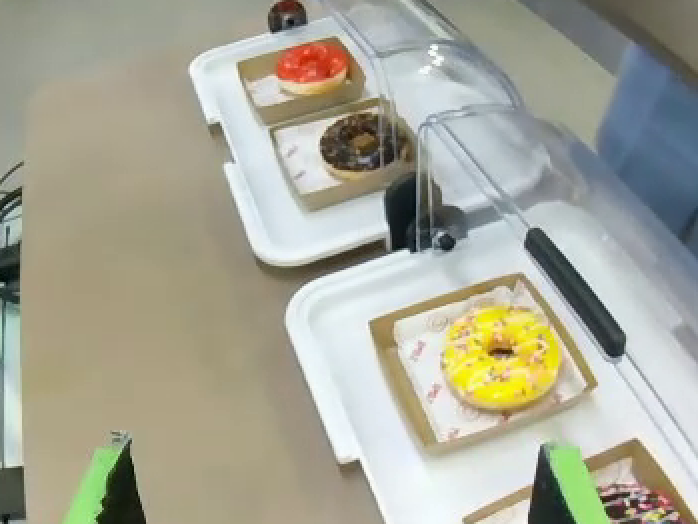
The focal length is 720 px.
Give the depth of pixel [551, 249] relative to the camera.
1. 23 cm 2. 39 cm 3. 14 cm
2

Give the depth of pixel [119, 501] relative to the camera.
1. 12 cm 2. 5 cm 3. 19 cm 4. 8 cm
1

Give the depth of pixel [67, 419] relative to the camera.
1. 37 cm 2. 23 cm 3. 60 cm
3

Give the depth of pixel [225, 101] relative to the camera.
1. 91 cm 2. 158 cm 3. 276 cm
1

